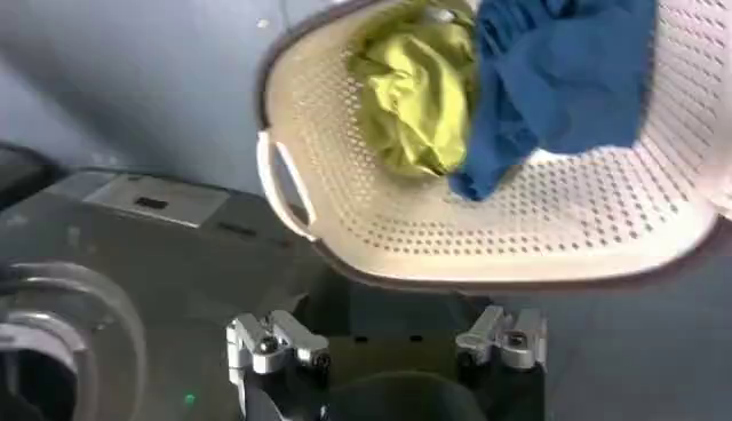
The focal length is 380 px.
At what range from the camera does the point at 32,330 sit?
0.508m

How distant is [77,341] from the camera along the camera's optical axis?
19.06 inches

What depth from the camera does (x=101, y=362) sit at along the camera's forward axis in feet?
1.516

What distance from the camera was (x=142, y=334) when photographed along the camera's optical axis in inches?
19.08

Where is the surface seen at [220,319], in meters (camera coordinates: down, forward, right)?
(0.140, 0.505, -0.197)

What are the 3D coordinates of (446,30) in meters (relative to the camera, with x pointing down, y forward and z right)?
(-0.214, 0.434, 0.092)

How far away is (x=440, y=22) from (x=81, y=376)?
59.8 cm

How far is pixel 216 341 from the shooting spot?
481mm

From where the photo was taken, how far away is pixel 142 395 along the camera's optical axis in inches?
17.10

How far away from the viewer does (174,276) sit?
0.558m

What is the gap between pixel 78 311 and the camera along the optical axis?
0.513 meters

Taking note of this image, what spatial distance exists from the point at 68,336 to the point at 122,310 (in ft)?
0.225

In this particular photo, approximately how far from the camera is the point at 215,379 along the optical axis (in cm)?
44.6

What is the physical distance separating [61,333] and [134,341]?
10.8 cm

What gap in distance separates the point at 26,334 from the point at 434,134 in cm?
60.4

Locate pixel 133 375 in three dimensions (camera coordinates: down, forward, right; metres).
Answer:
(0.193, 0.450, -0.281)

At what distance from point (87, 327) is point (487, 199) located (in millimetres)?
543
